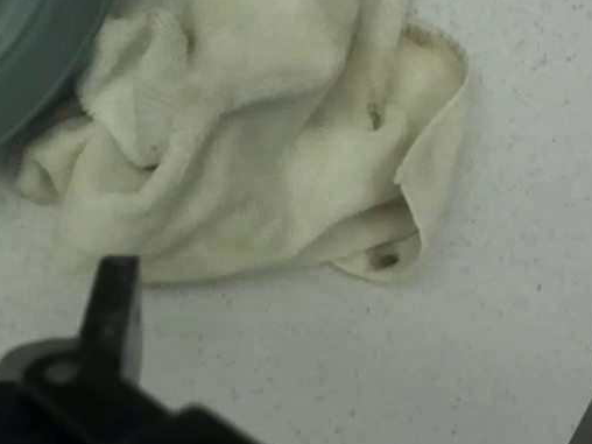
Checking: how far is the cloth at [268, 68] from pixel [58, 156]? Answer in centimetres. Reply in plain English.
From the cloth at [268, 68] to pixel [58, 156] it is 8.2 cm.
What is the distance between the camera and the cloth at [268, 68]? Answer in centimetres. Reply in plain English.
The cloth at [268, 68] is at a depth of 30.1 cm.
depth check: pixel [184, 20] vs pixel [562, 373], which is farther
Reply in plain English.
Of pixel [184, 20] and pixel [562, 373], the one farther from the camera is pixel [562, 373].
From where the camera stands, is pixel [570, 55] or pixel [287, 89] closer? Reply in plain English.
Out of pixel [570, 55] and pixel [287, 89], closest to the camera is pixel [287, 89].
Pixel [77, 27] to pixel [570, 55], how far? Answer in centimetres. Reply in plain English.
The segment joining pixel [77, 27] and pixel [570, 55] has a length of 22.3 cm.
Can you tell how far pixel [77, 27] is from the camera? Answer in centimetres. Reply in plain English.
Pixel [77, 27] has a depth from the camera of 28.2 cm.
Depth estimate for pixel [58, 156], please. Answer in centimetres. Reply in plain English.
By my estimate, pixel [58, 156] is 30.3 cm from the camera.
